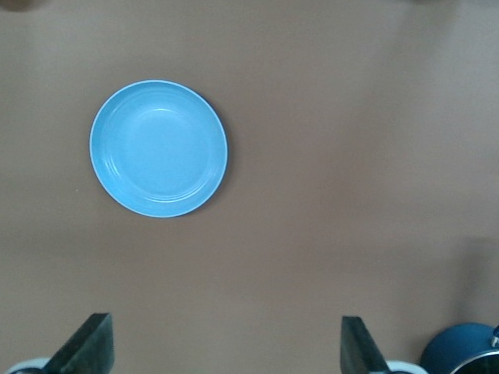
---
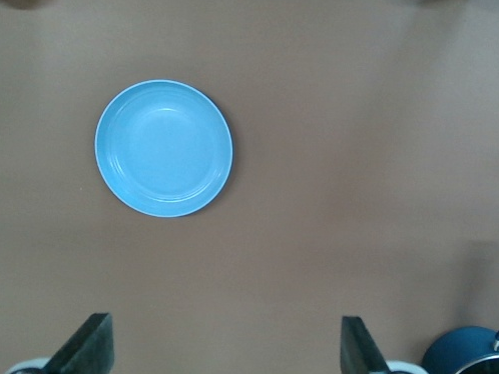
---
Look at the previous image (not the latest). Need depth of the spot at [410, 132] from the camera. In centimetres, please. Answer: about 56.5 cm
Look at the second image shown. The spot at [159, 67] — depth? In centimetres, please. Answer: about 55.9 cm
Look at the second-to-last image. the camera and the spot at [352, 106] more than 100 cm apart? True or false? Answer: false
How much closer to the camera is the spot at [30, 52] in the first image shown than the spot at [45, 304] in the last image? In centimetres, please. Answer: 8.9 cm
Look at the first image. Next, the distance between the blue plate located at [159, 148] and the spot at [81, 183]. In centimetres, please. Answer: about 13.9 cm
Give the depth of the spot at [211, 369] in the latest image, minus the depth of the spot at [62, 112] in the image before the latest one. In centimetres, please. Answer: 8.7 cm
